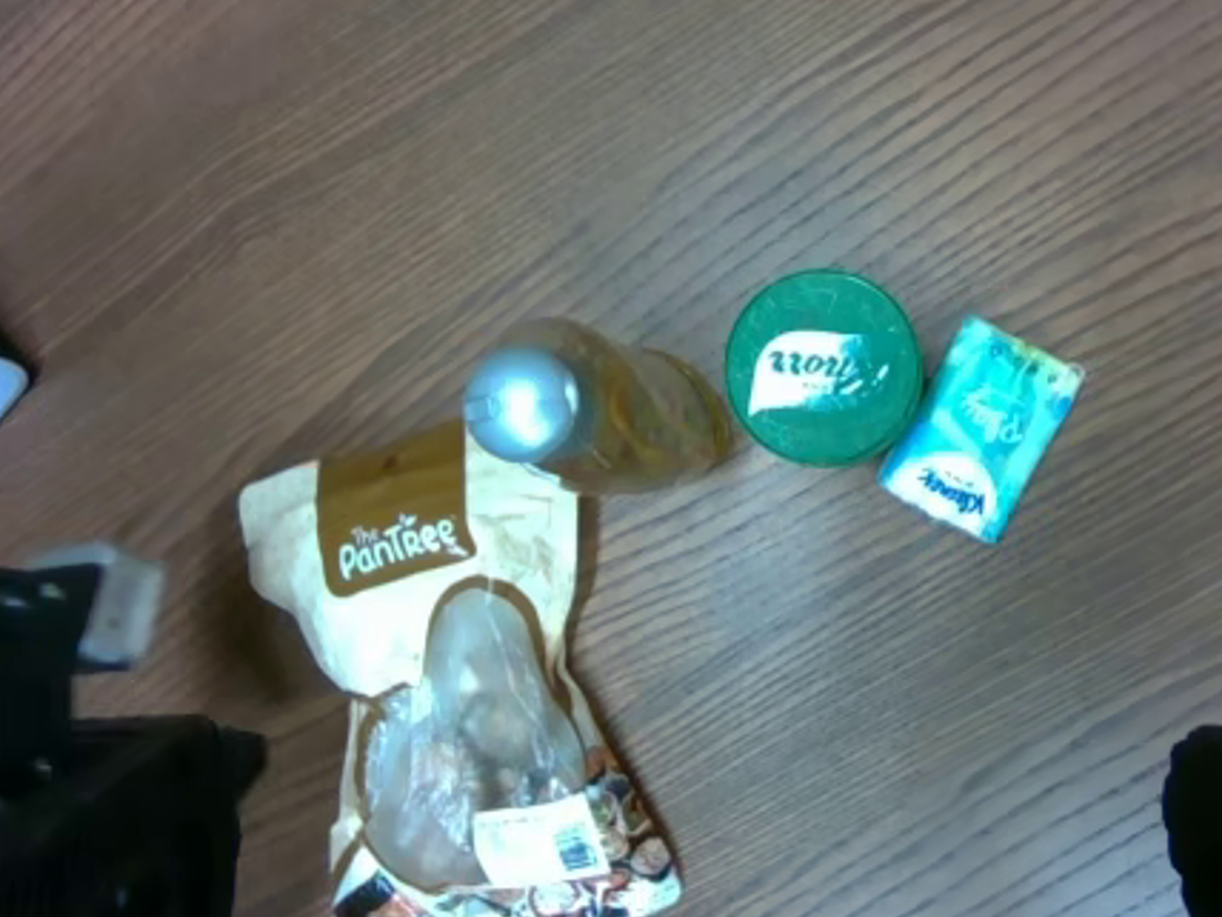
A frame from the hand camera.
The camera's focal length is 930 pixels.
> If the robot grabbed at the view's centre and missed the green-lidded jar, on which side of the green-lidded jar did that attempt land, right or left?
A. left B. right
A
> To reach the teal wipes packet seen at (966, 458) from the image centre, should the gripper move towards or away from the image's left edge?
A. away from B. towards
A
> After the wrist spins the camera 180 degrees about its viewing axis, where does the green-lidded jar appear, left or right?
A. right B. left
B
